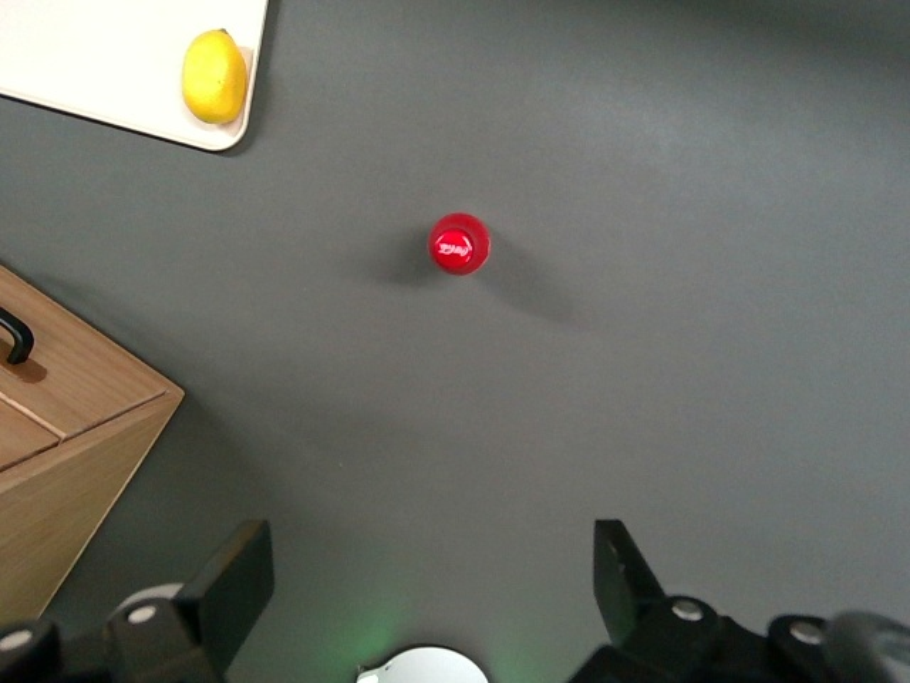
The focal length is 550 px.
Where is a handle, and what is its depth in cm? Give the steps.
Pixel: (23, 340)
Edge pixels: (14, 316), (23, 361)
Span in the image = √((23 - 14)² + (361 - 316)²) = 46 px
Physical span ≈ 3.9 cm
Distance = focal length · physical span / span in the image = 550 · 3.9 / 46 = 46.6 cm
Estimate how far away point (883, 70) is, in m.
0.523
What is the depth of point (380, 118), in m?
0.544
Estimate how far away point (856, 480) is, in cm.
61.4
